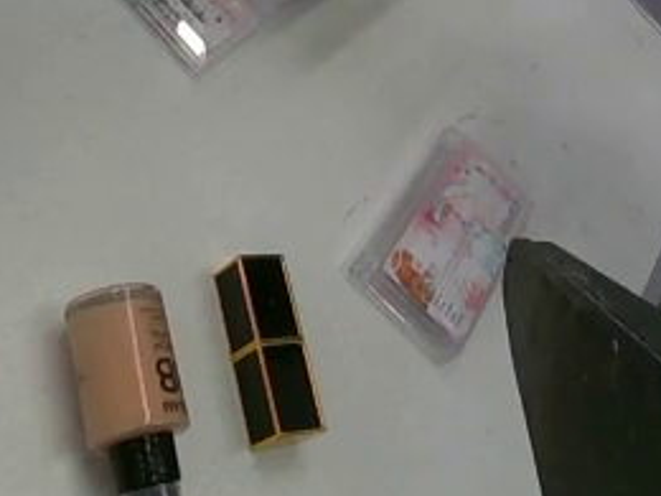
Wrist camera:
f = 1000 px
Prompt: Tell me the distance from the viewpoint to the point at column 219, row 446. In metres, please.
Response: around 0.393 m

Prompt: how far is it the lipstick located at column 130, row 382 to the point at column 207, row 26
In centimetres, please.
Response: around 20.2 cm

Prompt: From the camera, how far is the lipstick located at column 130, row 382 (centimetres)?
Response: around 34.5 cm

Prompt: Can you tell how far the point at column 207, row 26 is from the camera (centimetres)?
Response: around 47.6 cm

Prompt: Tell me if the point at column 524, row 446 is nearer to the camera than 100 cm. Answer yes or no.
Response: yes

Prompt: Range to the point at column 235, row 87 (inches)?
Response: around 18.5 in

